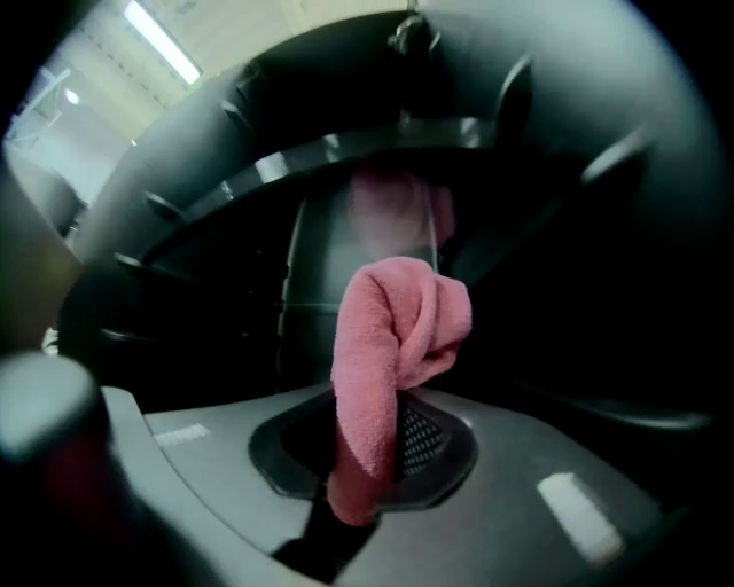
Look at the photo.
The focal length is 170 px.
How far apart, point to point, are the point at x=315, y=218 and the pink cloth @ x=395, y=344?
358 millimetres.
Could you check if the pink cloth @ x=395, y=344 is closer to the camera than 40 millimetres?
No.
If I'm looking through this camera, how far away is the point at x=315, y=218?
354 millimetres.
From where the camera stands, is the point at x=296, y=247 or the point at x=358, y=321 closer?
The point at x=358, y=321.
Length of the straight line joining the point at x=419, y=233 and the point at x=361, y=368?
274 millimetres.
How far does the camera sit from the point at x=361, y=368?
73 millimetres.
